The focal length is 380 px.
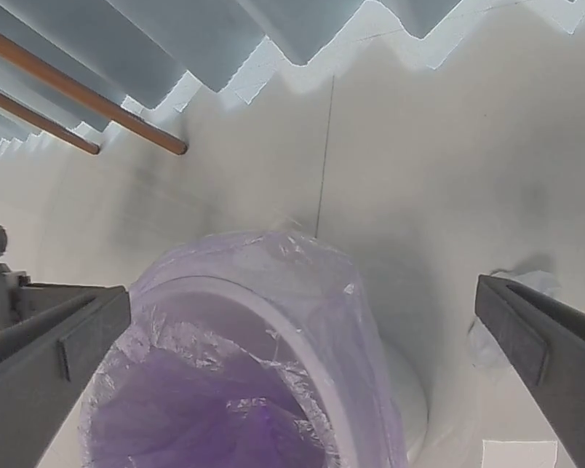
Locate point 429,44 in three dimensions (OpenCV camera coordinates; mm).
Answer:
(200, -261, 474)

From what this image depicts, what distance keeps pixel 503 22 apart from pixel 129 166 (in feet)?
2.246

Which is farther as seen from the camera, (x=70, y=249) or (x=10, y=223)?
(x=10, y=223)

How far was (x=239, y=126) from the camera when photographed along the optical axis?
602mm

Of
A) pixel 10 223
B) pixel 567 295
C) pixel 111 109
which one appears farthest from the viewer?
pixel 10 223

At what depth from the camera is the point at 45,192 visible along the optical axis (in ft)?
2.917

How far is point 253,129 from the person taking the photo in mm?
590

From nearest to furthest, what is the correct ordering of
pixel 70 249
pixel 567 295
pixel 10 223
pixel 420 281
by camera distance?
pixel 567 295, pixel 420 281, pixel 70 249, pixel 10 223

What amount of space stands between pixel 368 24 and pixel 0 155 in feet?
4.817

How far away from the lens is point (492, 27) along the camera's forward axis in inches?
16.76

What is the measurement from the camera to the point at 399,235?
44.3 centimetres

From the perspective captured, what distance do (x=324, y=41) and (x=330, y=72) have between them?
51mm

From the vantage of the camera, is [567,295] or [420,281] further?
[420,281]

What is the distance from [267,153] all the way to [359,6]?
0.896 ft

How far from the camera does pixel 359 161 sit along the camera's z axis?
495 mm

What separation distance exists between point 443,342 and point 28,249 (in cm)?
92.5

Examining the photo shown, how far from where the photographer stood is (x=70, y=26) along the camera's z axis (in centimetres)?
48.4

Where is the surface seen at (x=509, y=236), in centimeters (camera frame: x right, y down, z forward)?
(22.7, 1.4, 37.5)

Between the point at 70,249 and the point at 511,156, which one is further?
the point at 70,249

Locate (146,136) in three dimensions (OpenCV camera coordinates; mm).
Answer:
(-248, -154, 605)

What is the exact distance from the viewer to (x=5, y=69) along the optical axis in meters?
0.621

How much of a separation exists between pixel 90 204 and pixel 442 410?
0.694 m

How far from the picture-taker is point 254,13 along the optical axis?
17.74 inches
